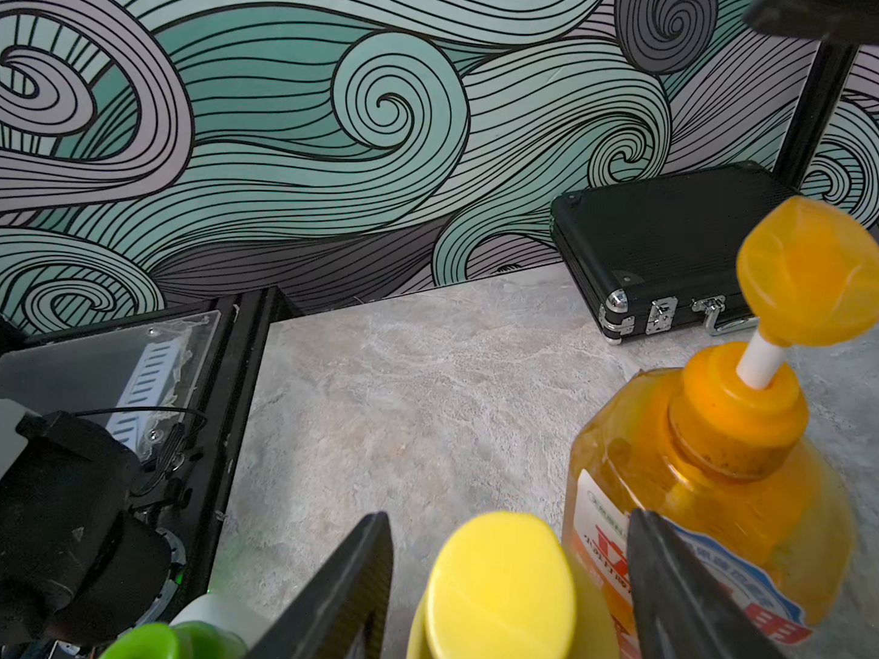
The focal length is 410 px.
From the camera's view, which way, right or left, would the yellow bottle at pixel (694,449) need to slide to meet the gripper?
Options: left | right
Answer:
left
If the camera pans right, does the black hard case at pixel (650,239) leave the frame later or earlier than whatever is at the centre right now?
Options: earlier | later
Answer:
later
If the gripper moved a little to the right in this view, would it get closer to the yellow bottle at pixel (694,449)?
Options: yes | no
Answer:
yes
